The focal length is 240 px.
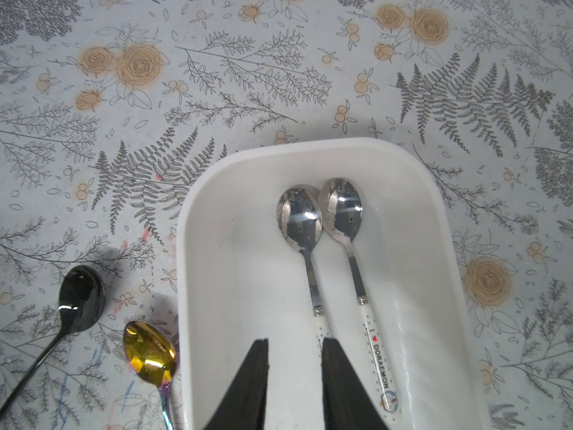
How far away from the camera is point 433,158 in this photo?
0.22 meters

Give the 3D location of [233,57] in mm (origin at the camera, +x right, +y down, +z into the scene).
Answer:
(-51, -142, 234)

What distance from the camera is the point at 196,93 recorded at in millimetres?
229

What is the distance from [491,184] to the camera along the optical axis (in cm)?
21.3

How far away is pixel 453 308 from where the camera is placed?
0.14 meters

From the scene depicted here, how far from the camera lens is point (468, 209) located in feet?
0.69

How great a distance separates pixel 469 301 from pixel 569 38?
277mm

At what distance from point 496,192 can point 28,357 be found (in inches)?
16.22

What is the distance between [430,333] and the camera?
6.36 inches

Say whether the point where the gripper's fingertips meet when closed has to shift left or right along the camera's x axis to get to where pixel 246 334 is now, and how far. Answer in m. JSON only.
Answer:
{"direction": "left", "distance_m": 0.035}

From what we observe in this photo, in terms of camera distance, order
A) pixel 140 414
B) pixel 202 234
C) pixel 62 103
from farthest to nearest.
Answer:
pixel 62 103, pixel 140 414, pixel 202 234

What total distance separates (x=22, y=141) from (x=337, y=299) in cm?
30.4

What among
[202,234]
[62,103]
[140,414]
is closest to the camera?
[202,234]

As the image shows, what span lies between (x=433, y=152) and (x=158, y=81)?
26.4 cm

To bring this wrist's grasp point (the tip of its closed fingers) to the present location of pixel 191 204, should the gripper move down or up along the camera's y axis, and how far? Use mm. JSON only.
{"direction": "up", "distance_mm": 57}

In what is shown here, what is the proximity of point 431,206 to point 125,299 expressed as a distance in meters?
0.24

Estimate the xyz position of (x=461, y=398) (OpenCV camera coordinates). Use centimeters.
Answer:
(10.2, 9.9, 13.6)

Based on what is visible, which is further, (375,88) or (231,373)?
(375,88)

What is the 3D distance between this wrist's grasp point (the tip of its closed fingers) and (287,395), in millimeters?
120

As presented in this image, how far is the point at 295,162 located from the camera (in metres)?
0.16

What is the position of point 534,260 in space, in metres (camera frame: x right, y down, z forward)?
(0.218, 0.037, 0.202)

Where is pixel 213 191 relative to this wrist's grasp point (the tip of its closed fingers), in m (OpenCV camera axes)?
(-0.052, -0.065, 0.064)

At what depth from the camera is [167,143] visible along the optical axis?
0.725ft

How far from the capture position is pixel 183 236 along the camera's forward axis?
0.14 meters

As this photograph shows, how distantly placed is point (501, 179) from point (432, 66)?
4.72 inches

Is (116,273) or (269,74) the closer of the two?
(116,273)

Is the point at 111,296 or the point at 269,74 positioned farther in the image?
the point at 269,74
